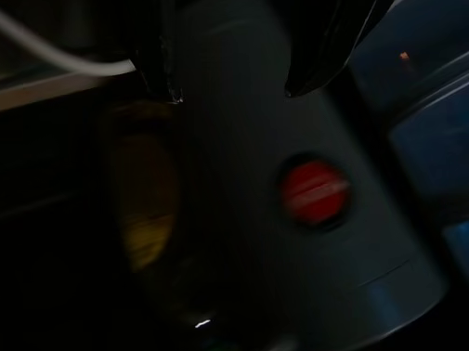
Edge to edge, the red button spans 43 mm.
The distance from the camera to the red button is 212 mm.
